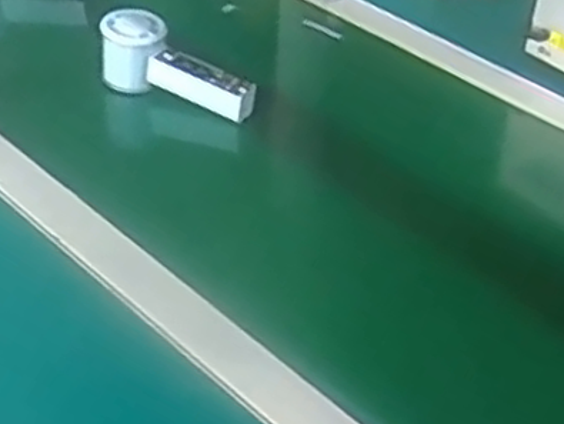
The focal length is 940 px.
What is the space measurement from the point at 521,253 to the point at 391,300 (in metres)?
0.19

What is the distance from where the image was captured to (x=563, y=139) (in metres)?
0.97

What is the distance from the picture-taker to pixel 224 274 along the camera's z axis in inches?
48.84

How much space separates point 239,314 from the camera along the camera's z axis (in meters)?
1.25

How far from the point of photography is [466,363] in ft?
3.66

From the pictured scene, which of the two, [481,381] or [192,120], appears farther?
[481,381]

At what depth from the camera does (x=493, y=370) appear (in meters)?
1.09

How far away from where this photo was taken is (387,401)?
1178 millimetres

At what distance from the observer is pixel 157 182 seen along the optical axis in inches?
48.45

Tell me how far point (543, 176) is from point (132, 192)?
53.6 cm

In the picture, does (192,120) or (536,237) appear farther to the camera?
(536,237)

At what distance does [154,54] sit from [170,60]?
0.02 meters

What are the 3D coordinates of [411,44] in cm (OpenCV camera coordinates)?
(14.6, -18.7, 104.8)

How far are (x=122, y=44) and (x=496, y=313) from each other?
53.4cm

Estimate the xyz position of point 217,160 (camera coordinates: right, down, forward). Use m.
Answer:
(-0.082, -0.066, 1.207)

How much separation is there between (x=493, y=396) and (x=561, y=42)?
1.394 ft

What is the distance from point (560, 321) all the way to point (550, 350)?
0.04 metres

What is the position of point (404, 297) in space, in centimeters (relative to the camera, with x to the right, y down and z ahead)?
(15.2, 10.6, 115.7)

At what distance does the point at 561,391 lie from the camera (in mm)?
1041

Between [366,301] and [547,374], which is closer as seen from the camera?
[547,374]

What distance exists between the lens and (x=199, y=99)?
843 millimetres

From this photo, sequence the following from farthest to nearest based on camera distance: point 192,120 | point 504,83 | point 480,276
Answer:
point 480,276, point 504,83, point 192,120

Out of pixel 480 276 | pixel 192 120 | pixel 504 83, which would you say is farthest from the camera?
pixel 480 276
